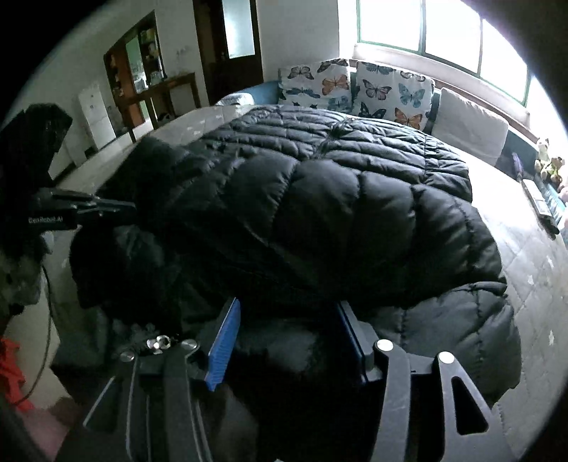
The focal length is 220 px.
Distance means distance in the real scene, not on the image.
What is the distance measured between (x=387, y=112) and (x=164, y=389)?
1.534 meters

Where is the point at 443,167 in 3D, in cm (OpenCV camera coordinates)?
(18.9, -9.2, 19.9)

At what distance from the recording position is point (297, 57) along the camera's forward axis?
1231 millimetres

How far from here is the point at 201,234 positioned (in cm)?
16.2

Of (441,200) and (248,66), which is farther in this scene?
(248,66)

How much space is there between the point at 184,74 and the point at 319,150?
246.1cm

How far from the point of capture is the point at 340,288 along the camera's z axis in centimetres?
15.2

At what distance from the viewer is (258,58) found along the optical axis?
1.395 m

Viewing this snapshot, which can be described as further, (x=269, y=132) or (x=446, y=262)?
(x=269, y=132)

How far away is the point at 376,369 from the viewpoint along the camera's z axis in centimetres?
6.5

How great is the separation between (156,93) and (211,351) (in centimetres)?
257.7

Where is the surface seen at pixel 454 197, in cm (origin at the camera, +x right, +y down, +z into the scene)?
(16.1, -4.4, 15.9)

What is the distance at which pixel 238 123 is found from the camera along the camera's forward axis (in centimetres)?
31.7

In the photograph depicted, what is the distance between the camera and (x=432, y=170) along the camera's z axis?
200 mm

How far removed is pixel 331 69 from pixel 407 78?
1.714 feet

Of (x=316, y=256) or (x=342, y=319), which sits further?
(x=316, y=256)

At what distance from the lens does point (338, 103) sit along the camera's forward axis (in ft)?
4.065
